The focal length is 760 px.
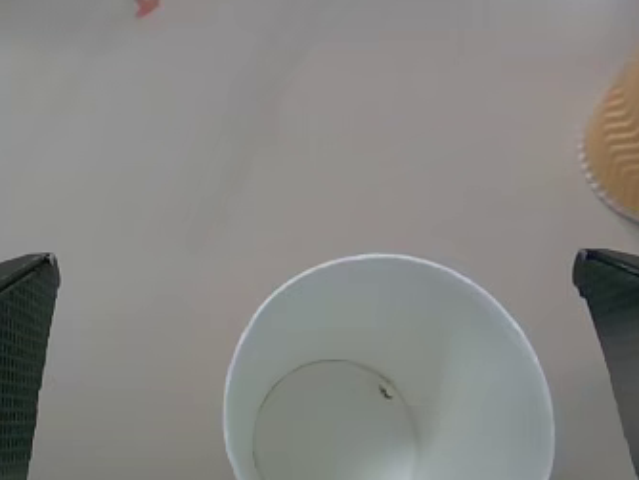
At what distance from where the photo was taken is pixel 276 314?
0.676ft

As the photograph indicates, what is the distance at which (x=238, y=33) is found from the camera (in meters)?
0.295

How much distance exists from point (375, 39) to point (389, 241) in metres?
0.086

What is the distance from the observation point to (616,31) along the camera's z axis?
324 millimetres

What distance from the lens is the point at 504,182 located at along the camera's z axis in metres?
0.293

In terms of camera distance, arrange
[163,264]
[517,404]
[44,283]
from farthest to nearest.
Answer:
[163,264] > [517,404] > [44,283]

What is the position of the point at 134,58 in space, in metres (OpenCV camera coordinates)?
(-0.071, -0.070, 0.284)

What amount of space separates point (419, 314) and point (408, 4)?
0.496ft

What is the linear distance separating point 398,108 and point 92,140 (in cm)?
11.7

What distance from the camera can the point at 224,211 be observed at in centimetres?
27.0

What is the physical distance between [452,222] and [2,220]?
162mm

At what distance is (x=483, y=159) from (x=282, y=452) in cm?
13.3

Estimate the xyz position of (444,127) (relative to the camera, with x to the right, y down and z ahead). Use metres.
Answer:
(0.048, -0.044, 0.297)

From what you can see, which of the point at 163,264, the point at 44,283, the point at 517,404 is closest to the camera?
the point at 44,283

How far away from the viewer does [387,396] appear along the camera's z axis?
0.259 m

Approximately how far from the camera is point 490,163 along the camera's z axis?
0.295 m

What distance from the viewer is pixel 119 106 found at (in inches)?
10.88

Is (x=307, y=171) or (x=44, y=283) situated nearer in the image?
(x=44, y=283)

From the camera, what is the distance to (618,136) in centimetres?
27.0

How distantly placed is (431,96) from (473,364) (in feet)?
0.412

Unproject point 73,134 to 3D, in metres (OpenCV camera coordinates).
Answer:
(-0.090, -0.039, 0.270)

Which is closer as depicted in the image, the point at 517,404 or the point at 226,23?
the point at 517,404

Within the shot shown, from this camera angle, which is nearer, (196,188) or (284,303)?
(284,303)
